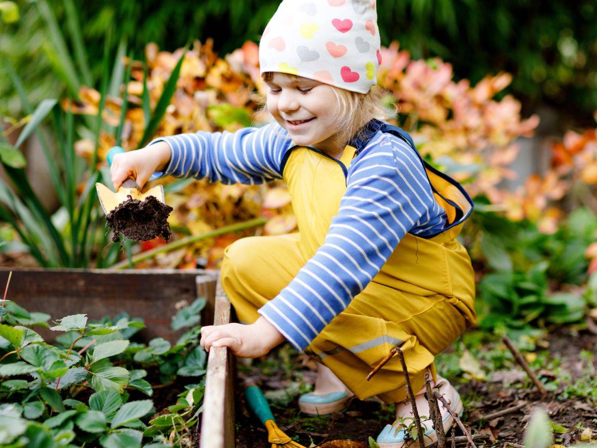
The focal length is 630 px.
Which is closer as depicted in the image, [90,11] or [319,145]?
[319,145]

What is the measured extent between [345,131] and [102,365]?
687mm

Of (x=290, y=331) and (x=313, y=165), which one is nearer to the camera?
(x=290, y=331)

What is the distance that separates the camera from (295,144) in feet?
4.75

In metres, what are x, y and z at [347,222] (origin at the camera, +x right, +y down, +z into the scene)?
(0.09, 0.00, 1.20)

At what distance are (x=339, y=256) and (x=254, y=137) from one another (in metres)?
0.51

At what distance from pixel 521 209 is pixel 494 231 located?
655 millimetres

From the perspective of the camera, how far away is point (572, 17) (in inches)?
160

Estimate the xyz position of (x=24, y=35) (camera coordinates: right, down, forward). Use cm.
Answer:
(-174, -119, 395)

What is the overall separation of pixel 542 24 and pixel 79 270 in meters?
3.32

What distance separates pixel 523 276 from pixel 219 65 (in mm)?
1302

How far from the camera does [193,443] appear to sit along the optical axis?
3.97 ft

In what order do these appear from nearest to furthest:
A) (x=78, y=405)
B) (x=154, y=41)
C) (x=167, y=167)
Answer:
(x=78, y=405)
(x=167, y=167)
(x=154, y=41)

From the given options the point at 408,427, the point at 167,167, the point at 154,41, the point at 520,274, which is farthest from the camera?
the point at 154,41

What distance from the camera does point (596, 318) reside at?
2.20 metres

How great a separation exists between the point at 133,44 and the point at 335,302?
289 cm

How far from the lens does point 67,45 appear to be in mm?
3880

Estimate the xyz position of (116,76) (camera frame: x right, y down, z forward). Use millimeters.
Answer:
(-708, -573, 2428)

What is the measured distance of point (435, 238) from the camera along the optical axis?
1.42 m

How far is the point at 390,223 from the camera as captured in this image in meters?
1.22

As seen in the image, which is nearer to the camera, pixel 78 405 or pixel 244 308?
pixel 78 405

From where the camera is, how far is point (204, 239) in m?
2.05

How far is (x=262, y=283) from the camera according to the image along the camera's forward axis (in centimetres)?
143
